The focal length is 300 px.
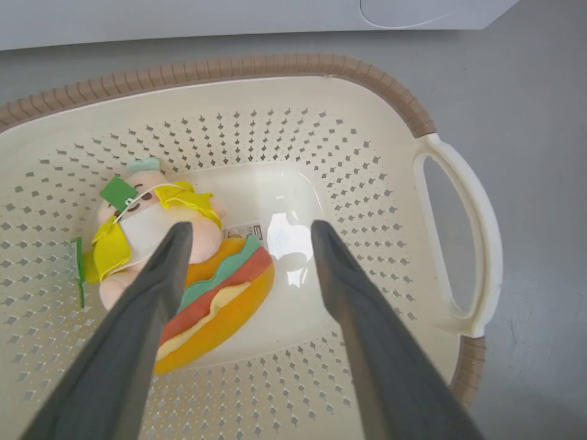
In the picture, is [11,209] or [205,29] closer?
[11,209]

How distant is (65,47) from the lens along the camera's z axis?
0.288 metres

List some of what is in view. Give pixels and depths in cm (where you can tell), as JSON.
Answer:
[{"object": "plush toy", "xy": [227, 287], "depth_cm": 21.6}, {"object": "basket", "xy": [176, 67]}]

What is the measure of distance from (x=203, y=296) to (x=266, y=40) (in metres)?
0.278

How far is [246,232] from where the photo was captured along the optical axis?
30.7 centimetres

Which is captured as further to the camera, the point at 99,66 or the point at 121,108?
the point at 99,66

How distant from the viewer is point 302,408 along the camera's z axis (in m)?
0.225

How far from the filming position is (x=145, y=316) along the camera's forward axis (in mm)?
70

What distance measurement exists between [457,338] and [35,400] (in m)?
0.274

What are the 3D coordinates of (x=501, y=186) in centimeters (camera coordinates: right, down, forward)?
(23.7, -3.8, 36.3)

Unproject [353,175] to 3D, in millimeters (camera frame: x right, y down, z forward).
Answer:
(49, -37, 254)

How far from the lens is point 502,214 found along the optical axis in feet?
1.184

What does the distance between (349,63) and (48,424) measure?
0.194 metres

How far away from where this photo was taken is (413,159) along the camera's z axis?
0.628ft

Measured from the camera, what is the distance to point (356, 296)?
7.6cm

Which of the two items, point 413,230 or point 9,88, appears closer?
point 413,230

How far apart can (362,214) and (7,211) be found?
26.8 centimetres

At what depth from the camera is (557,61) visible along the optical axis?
0.392 meters
